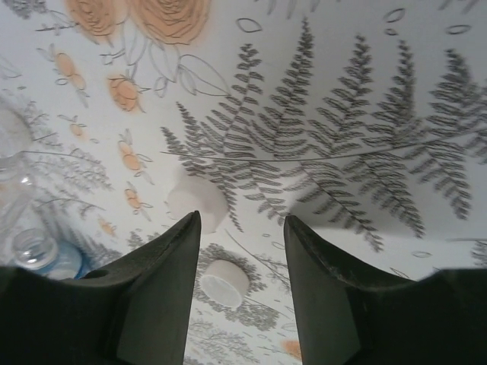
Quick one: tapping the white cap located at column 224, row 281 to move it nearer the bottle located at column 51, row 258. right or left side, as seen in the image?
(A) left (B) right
(B) right
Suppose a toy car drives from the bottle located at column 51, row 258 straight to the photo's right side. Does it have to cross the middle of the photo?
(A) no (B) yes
(B) yes
